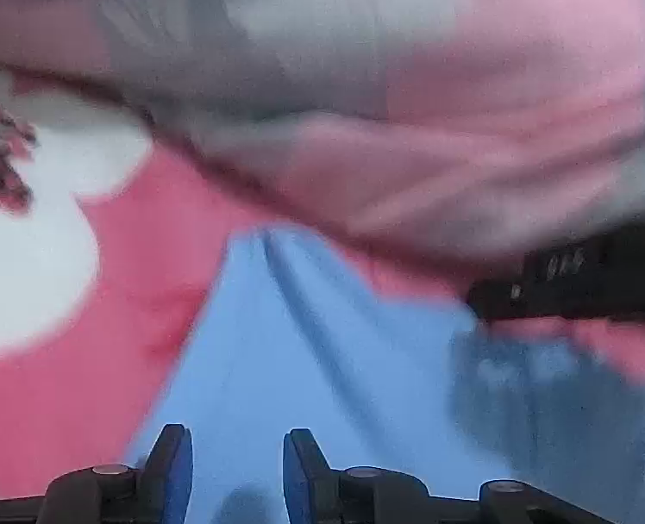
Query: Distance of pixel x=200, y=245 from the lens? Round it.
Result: around 11 inches
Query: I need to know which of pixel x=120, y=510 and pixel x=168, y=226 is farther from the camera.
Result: pixel x=168, y=226
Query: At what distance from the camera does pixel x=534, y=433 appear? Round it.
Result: around 10 inches
